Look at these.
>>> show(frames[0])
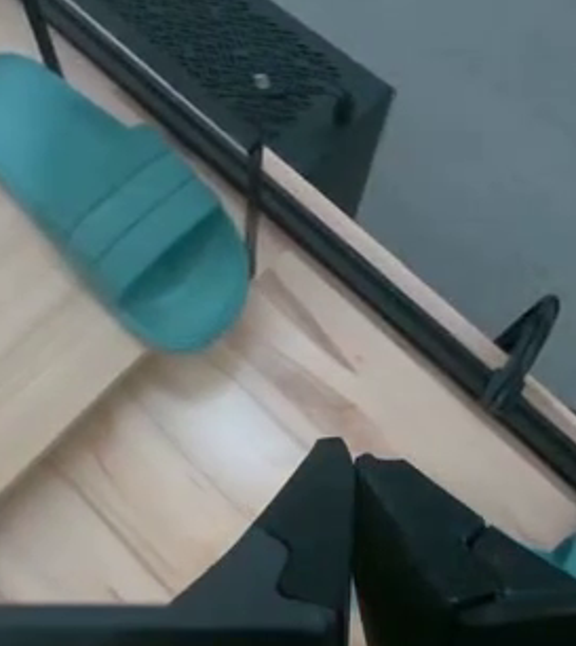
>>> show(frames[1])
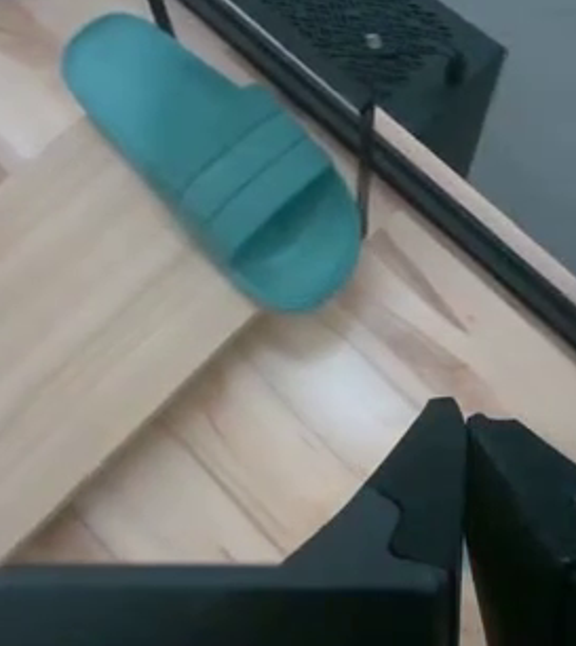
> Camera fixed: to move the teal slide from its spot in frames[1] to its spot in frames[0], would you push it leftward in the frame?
yes
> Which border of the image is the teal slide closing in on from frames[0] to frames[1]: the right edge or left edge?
right edge
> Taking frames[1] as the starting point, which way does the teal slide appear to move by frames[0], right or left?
left
